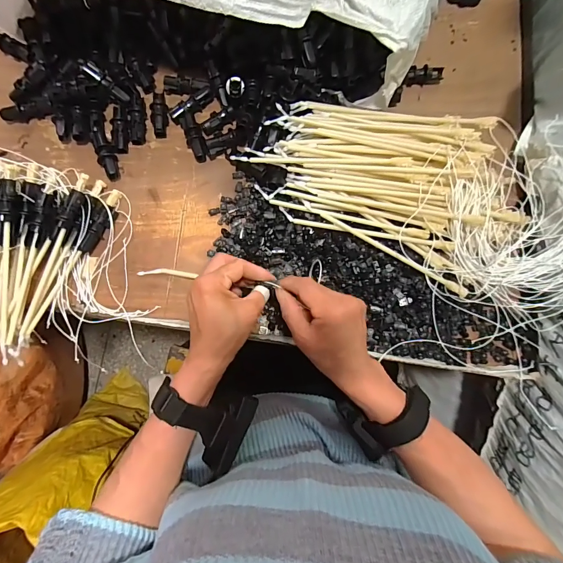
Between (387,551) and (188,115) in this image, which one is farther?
(188,115)

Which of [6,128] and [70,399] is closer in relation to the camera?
[6,128]

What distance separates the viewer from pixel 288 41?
15.69 inches

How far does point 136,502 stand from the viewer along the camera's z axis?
29.2cm

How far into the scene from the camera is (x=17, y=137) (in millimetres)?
432

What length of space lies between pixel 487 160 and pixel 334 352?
12.09 inches

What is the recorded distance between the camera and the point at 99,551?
10.47 inches

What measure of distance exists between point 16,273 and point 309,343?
350 mm

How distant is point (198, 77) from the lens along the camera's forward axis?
460 millimetres

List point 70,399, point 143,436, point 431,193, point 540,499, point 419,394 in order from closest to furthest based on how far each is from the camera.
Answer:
1. point 143,436
2. point 419,394
3. point 431,193
4. point 540,499
5. point 70,399

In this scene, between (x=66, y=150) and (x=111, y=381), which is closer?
(x=66, y=150)

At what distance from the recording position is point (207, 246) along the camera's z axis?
1.429 ft

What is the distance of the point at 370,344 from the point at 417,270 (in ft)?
0.360

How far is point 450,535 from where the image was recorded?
0.231 meters

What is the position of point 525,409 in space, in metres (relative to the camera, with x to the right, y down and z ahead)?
(0.330, 0.171, 0.501)

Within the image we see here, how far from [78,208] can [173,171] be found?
0.129 m

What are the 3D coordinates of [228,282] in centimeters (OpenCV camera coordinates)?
(-5.2, 0.0, 32.8)

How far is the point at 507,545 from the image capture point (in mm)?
302

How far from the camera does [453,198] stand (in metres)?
0.424

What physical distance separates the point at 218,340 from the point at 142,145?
30.7cm

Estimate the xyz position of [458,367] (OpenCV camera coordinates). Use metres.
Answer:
(0.209, 0.100, 0.429)

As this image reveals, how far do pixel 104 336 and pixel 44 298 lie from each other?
0.687 meters

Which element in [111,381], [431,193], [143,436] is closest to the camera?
[143,436]
